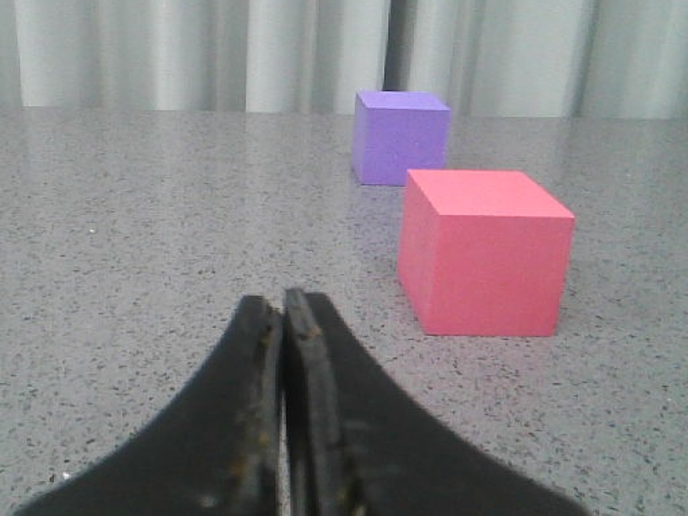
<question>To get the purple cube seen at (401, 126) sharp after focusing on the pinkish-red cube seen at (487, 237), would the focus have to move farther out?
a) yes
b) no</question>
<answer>a</answer>
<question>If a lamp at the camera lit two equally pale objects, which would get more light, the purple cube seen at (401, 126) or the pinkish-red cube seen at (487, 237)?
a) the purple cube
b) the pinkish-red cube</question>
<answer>b</answer>
